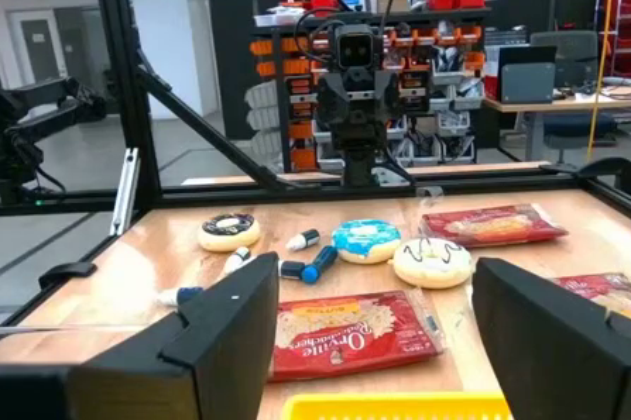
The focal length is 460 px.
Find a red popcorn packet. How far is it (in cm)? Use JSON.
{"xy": [507, 224], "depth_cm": 60.2}
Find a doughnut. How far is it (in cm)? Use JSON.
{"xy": [366, 238], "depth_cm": 54.2}
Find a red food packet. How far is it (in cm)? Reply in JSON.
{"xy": [604, 288], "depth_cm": 42.5}
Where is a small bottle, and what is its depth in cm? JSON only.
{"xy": [307, 238], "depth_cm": 59.1}
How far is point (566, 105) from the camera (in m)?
2.160
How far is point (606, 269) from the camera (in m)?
0.494
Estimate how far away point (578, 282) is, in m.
0.438
